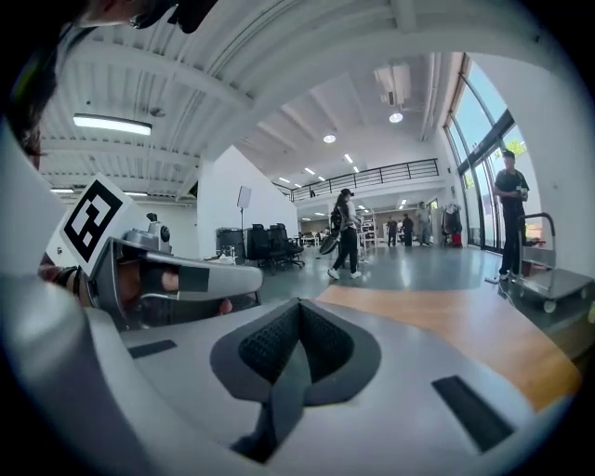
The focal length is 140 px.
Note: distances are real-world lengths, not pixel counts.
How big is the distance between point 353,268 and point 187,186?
16.260 ft

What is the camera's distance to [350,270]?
311.7 centimetres

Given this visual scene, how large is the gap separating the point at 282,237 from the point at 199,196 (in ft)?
7.50

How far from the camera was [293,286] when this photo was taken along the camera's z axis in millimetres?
2432

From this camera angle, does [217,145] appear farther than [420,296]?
Yes

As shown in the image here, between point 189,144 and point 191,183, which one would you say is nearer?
point 189,144

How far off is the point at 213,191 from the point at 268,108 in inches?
81.12

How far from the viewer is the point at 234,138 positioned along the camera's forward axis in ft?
6.32

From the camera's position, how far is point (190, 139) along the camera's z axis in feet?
6.40

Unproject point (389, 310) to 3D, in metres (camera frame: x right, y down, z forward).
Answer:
(0.417, 0.369, 0.542)

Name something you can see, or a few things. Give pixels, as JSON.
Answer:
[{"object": "table", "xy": [482, 326]}]

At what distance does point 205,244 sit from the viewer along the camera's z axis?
8.130 ft

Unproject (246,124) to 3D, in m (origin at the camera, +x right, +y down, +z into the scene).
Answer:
(-0.770, -1.567, 1.655)

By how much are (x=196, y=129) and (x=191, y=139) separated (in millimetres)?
351

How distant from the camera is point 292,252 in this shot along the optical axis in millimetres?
3620

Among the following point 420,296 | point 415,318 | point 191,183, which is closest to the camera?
point 415,318

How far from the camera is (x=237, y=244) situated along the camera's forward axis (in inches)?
122.44

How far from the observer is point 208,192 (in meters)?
2.57
